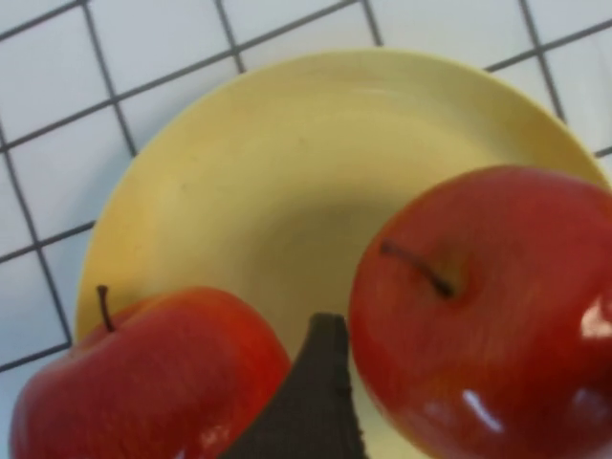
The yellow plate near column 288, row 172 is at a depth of 21.4 cm.
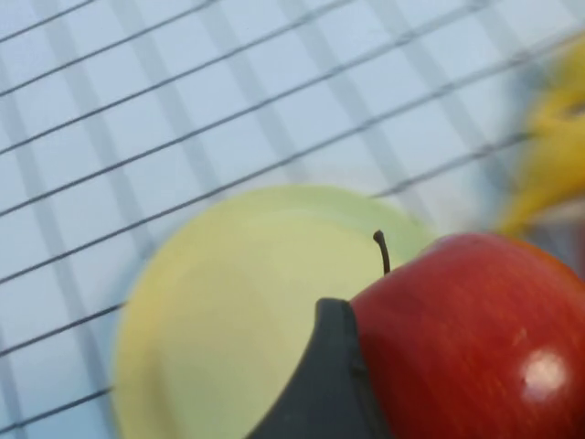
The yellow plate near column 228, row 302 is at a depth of 29.3 cm.
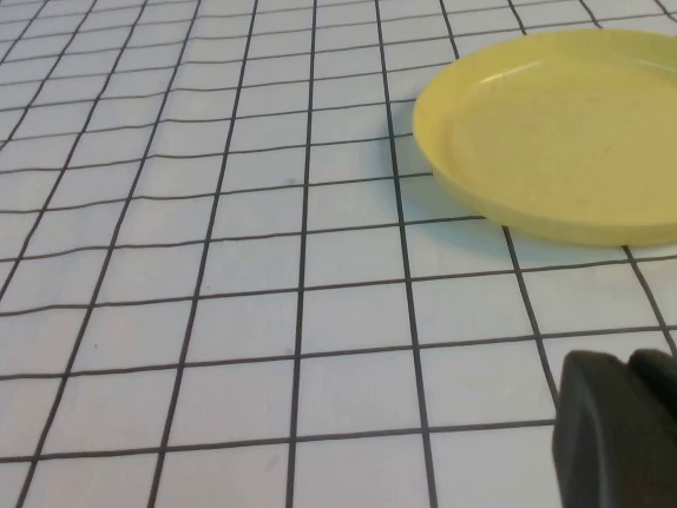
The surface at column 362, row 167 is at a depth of 39.2 cm.
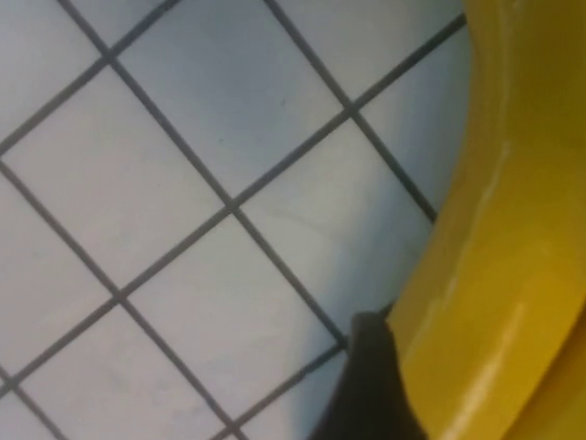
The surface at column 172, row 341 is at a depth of 19.4 cm.
